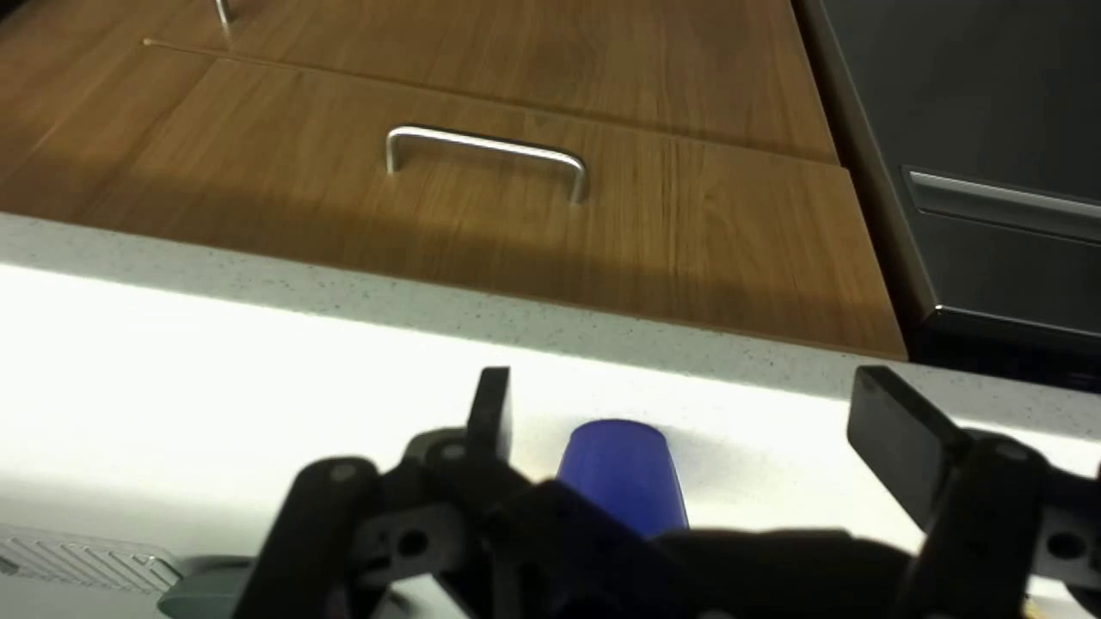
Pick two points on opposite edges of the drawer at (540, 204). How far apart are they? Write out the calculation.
True size ≈ 44.6 cm
Opposite edges: (67, 126), (874, 259)
Apparent size = √((874 - 67)² + (259 - 126)²) = 818 px
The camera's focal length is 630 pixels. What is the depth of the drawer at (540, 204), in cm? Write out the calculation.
Depth = focal length · true size / apparent size = 630 · 44.6 / 818 = 34.3 cm
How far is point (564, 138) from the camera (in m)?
0.389
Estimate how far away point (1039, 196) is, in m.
0.407
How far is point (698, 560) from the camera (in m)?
0.089
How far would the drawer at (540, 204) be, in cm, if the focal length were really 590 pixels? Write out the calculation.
Depth = focal length · true size / apparent size = 590 · 44.6 / 818 = 32.2 cm
